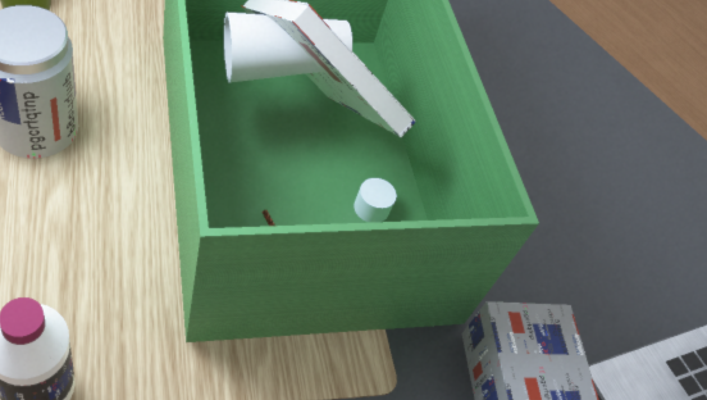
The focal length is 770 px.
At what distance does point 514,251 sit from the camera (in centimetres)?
64.2

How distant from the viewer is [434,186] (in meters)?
0.781

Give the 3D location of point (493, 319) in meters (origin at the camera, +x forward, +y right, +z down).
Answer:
(0.678, 0.119, 0.102)

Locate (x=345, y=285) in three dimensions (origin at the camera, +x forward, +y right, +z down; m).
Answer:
(0.634, -0.007, 0.069)

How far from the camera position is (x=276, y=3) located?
2.331 ft

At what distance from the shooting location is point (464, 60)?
2.322 ft

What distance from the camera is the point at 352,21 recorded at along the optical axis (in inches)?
35.63

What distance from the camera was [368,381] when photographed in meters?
0.686

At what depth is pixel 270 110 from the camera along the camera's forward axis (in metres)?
0.840

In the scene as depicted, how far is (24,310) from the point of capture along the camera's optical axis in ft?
1.713

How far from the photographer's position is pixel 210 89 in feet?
2.752

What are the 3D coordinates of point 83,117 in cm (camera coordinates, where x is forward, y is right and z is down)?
(78.0, -27.9, -8.6)
